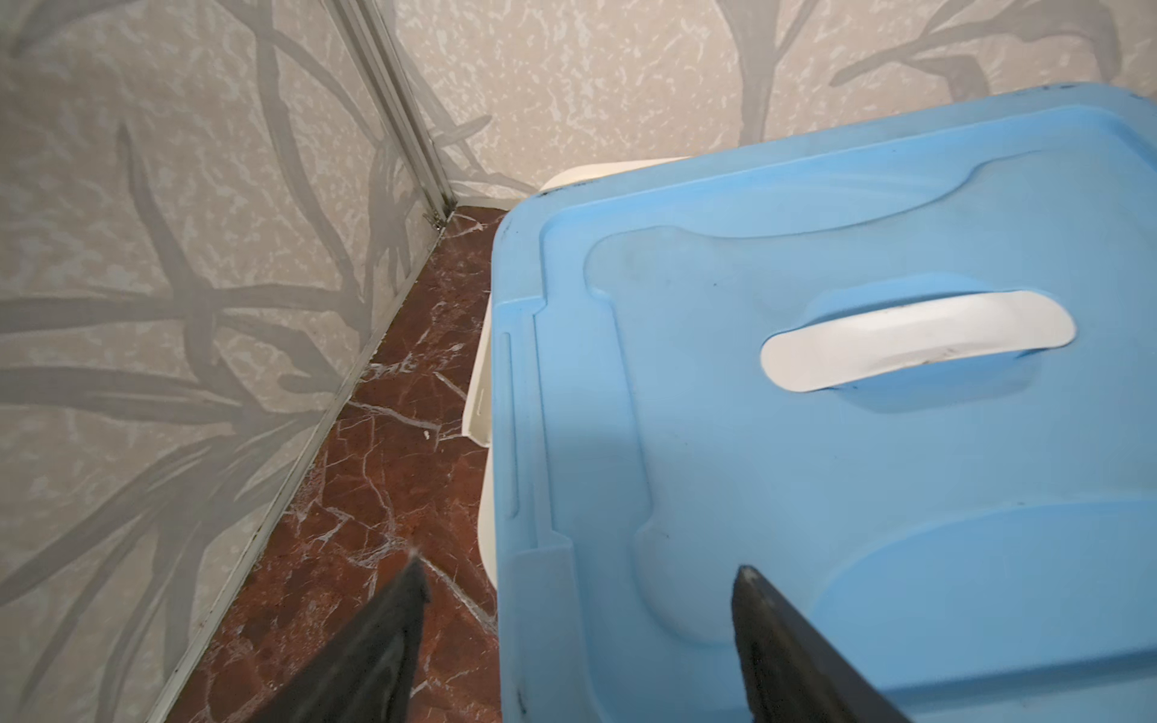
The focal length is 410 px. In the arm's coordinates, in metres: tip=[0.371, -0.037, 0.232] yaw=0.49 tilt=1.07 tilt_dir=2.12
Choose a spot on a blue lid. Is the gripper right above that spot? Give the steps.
Blue lid: at (937, 500)
Where the gripper would land: (586, 612)
Offset right in the image ≈ 0.118 m
Offset up in the image ≈ 0.028 m
Image right, in the arm's axes = (cos(yaw), sin(yaw)) = (cos(0.49), sin(0.49)) = (0.882, 0.471)
Image up, in the arm's axes = (-sin(yaw), cos(yaw)) = (-0.471, 0.882)
Move = offset right × image right + offset up × image up = 0.118 × (0.882, 0.471) + 0.028 × (-0.471, 0.882) = (0.091, 0.080) m
New position = tip + move = (0.371, -0.037) + (0.091, 0.080) = (0.462, 0.043) m
Distance to move = √(0.091² + 0.080²) = 0.121 m
Lined up (within 0.02 m)? 0.121 ≥ 0.02, so no
